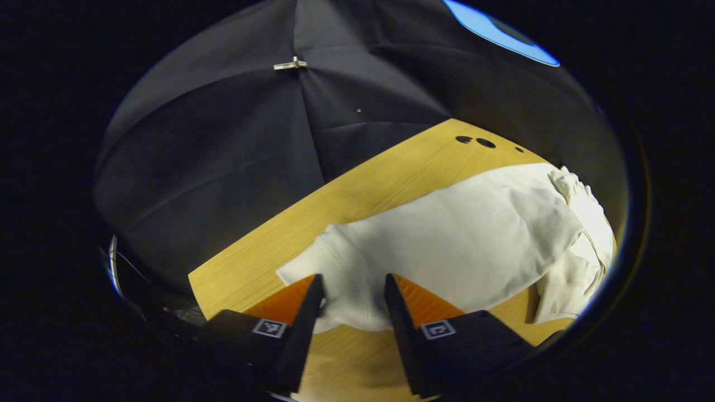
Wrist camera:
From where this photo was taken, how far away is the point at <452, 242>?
approx. 0.162 meters

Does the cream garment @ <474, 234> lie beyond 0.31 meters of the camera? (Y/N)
N

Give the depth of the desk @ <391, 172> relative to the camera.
approx. 0.253 meters

